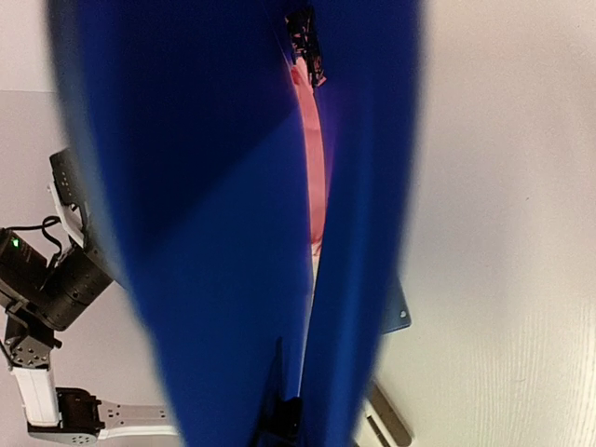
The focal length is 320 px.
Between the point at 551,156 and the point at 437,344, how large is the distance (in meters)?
0.215

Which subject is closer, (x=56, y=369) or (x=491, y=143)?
(x=491, y=143)

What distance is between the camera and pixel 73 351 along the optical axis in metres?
0.594

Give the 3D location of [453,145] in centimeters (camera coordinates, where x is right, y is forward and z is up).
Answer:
(16.3, 28.9, 7.9)

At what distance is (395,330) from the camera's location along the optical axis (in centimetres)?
33.2

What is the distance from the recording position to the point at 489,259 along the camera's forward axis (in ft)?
0.838

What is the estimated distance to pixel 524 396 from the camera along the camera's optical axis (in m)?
0.208

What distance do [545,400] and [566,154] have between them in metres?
0.213

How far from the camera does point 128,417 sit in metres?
0.458

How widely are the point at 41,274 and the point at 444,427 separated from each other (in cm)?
44.8

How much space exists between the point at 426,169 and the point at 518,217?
0.115 meters

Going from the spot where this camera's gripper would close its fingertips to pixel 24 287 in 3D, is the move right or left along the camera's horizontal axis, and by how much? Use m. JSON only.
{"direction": "left", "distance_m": 0.258}

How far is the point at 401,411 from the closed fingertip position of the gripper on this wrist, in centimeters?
31.6

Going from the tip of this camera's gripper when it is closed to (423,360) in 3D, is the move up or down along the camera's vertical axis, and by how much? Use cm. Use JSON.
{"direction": "down", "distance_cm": 9.8}

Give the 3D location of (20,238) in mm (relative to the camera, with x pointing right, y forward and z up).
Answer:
(-261, 233, -14)

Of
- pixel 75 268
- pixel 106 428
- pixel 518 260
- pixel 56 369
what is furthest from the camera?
pixel 56 369

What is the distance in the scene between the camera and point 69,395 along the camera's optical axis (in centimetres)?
40.5

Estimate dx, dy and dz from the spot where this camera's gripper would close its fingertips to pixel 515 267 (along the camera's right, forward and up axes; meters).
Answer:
(0.194, 0.139, 0.013)

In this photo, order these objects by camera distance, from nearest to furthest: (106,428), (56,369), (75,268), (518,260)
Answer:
(518,260) → (75,268) → (106,428) → (56,369)

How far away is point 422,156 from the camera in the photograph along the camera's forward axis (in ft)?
1.054

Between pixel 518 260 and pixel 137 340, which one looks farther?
pixel 137 340

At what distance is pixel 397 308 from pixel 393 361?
0.227ft

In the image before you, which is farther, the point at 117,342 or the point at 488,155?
the point at 117,342

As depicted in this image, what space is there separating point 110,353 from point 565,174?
0.876 meters

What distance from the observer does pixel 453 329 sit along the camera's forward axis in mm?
283

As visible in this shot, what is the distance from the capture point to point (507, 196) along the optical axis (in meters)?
0.242

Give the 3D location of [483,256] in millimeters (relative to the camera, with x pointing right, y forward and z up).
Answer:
(179, 261, -30)
